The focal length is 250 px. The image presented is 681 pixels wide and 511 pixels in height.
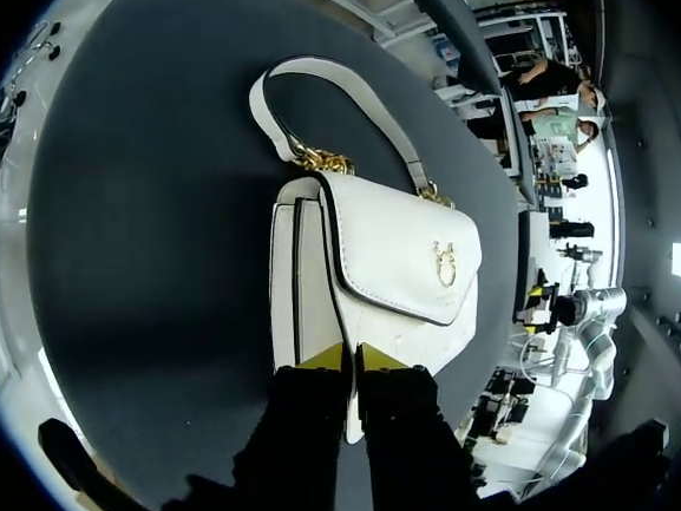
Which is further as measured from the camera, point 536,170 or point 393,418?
point 536,170

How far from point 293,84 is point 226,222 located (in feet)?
0.339

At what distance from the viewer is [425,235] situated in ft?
0.482

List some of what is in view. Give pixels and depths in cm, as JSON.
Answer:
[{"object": "handbag", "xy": [387, 272], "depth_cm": 12.0}]

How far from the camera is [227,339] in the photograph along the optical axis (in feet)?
0.396

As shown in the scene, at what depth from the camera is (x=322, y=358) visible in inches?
3.68

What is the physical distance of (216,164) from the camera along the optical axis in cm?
11.3

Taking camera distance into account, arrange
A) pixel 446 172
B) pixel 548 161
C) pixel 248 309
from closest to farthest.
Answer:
1. pixel 248 309
2. pixel 446 172
3. pixel 548 161

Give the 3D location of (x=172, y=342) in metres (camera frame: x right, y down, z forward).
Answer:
(-0.085, 0.043, 0.100)

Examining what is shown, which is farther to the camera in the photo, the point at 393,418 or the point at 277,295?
the point at 277,295

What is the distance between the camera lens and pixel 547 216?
132.9 centimetres

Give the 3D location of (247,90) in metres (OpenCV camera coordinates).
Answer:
(-0.057, -0.098, 0.118)

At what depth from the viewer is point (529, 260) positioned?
1.409m

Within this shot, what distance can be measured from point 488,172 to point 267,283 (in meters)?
0.528

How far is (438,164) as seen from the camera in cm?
27.9

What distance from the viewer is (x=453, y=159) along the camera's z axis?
31.7cm

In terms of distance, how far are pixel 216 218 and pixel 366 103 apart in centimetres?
14.9

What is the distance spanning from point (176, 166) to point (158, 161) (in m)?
0.010
